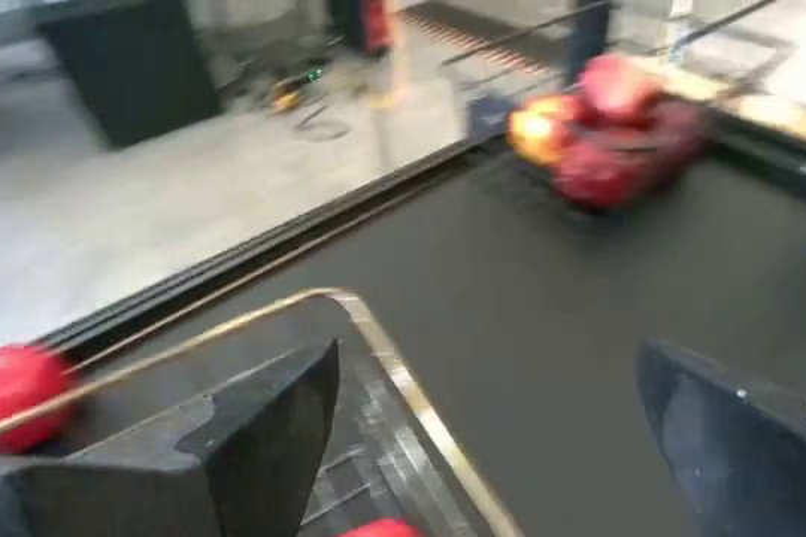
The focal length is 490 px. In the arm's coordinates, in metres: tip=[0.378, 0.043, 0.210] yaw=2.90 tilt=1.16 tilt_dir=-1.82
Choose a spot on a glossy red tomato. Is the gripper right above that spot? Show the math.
Glossy red tomato: at (15, 375)
Going straight down, the gripper lands: below the picture
Gap right in the picture ≈ -0.286 m
Gap up in the picture ≈ 0.112 m
Picture right, in the arm's axes = (cos(yaw), sin(yaw)) = (cos(2.90), sin(2.90)) = (-0.971, 0.239)
Picture up, in the arm's axes = (-sin(yaw), cos(yaw)) = (-0.239, -0.971)
Move = gap right * picture right + gap up * picture up = -0.286 * (-0.971, 0.239) + 0.112 * (-0.239, -0.971) = (0.251, -0.177) m
Goal = tip + move = (0.378, 0.043) + (0.251, -0.177) = (0.629, -0.134) m
Distance to move = sqrt(0.251^2 + (-0.177)^2) = 0.307 m
Lined up (within 0.02 m)? 0.307 >= 0.02, so no
